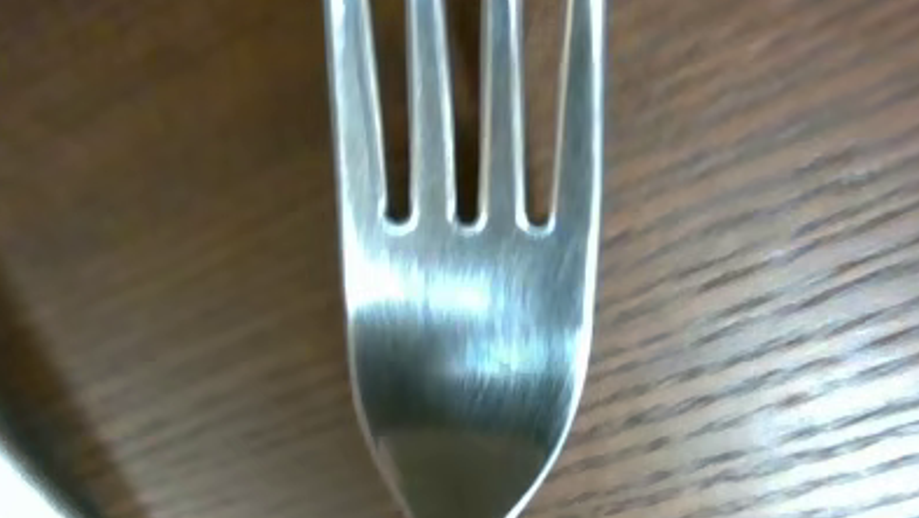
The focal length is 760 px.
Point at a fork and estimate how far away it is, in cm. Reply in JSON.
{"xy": [467, 288], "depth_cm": 8.5}
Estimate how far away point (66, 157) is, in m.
0.08
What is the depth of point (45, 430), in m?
0.10
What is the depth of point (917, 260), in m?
0.08
